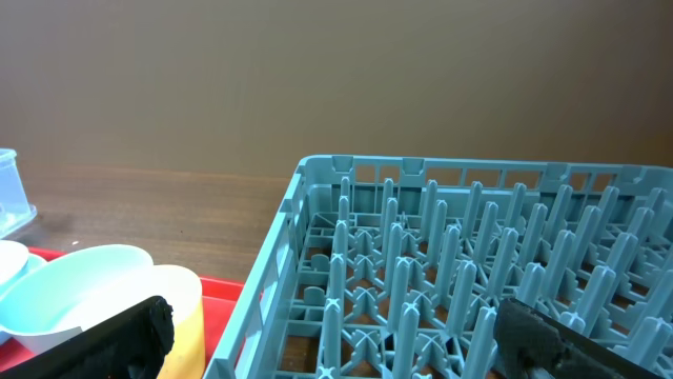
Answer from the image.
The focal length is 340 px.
If this photo were printed as a transparency, would the light blue bowl at 45,294 appear on the left or right when viewed face-down? Answer: right
Starting from the centre of the picture, which direction leads toward the red tray at 223,290, right or left? Answer: left
Suppose a toy car drives from the light blue bowl at 45,294 straight to the photo's left side. Does it have to cross the middle of the photo? Answer: no
